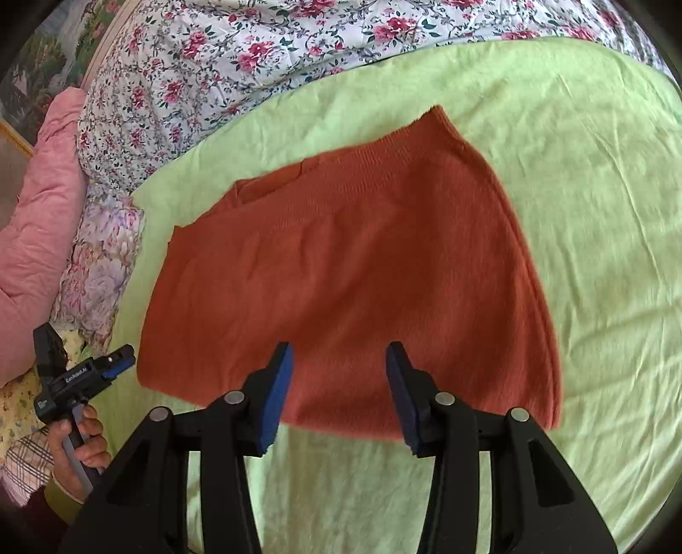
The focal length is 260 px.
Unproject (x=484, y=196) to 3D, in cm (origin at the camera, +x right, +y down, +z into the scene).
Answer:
(10.1, -6.2, 15.7)

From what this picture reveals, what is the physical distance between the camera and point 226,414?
68 millimetres

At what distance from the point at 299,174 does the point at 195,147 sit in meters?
0.294

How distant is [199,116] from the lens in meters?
0.325

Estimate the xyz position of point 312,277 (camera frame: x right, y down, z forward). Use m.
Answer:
(-0.025, -0.007, 0.233)

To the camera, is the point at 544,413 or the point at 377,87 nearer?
the point at 544,413

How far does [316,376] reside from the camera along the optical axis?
189 millimetres

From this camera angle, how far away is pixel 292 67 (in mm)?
246

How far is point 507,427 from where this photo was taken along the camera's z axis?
62 millimetres

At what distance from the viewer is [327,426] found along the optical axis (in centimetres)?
17.4

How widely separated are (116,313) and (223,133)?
1.595 feet

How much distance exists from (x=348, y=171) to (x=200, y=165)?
33.6 centimetres

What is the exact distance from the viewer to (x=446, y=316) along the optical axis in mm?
151

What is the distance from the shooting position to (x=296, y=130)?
0.302m

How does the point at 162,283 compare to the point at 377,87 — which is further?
the point at 162,283

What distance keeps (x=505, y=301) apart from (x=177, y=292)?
14.24 inches
